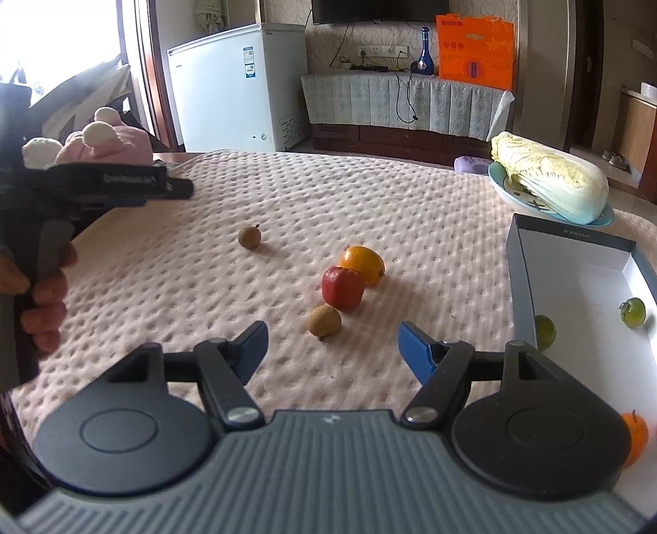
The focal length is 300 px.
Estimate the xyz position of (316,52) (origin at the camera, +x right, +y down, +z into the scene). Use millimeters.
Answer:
(-124, -1446, 1868)

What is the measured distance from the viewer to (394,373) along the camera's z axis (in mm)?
193

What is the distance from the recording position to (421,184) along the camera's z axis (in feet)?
1.357

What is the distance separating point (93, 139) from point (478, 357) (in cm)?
55.7

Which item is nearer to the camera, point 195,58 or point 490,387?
point 490,387

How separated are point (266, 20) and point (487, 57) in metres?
1.655

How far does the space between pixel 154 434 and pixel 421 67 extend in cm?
197.4

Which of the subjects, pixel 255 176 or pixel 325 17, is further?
pixel 325 17

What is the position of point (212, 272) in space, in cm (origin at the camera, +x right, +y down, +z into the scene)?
(-12.2, 2.0, 28.8)

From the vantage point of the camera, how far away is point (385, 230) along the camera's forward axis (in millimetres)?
329

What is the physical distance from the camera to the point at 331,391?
18.5 centimetres

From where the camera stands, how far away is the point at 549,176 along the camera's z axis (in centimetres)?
31.3

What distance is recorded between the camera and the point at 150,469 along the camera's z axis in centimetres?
3.5

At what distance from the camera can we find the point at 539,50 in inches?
48.75

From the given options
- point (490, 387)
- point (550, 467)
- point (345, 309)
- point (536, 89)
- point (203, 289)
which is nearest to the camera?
point (550, 467)

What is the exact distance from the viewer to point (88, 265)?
0.305 m

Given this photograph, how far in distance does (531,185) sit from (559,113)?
1.788 m

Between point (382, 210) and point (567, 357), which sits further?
point (382, 210)

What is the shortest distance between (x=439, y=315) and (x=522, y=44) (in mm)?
2000

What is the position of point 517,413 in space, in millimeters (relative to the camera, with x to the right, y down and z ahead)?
(39, 35, 50)

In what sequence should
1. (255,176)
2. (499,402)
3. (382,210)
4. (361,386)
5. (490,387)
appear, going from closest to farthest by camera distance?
(499,402) → (490,387) → (361,386) → (382,210) → (255,176)

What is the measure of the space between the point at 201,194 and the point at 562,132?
2118mm

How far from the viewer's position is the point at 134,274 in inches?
11.44
